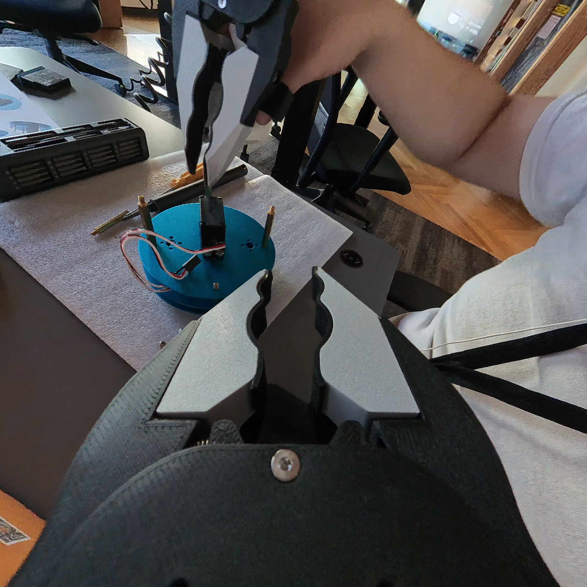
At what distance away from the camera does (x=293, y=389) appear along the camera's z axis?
8.59 inches

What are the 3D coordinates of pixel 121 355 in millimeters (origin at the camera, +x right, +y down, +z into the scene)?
(-137, 49, 196)

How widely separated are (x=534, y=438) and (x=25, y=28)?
2.36 meters

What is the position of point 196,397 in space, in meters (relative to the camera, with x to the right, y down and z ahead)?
(-0.026, 0.028, 0.067)

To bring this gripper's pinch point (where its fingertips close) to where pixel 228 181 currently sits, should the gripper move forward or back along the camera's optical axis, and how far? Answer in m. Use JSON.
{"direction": "forward", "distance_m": 0.200}

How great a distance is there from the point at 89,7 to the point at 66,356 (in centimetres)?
207.9

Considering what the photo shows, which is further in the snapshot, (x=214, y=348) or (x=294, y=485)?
(x=214, y=348)

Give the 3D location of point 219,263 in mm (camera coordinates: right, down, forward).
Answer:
(-67, -27, 221)

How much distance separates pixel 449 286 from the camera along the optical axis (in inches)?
60.24

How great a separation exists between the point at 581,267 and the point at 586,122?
0.467ft

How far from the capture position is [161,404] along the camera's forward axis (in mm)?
65

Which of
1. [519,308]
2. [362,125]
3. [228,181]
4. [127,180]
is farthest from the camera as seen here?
[362,125]

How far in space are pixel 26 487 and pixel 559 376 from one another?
0.35 m

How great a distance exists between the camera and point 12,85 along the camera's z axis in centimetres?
35.0

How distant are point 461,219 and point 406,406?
2.56 m

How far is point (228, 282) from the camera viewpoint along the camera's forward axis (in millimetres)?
213

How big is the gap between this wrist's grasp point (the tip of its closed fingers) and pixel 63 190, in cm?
29.9

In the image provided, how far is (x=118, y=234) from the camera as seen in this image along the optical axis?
0.851 feet

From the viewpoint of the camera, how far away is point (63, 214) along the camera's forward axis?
0.841ft

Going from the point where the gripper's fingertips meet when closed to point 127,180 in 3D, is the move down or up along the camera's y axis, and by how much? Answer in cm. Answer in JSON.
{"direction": "up", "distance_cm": 12.7}

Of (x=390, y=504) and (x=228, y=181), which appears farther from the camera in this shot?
(x=228, y=181)

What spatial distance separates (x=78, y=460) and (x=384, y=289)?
1.052 feet

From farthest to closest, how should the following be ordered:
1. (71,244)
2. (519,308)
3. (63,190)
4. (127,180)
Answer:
(127,180) → (63,190) → (71,244) → (519,308)

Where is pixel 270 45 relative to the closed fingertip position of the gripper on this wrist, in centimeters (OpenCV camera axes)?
(-1.4, -14.3, 0.3)

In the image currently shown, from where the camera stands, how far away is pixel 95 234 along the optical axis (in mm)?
249

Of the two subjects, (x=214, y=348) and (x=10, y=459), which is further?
(x=10, y=459)

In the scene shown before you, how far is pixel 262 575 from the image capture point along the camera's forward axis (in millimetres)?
38
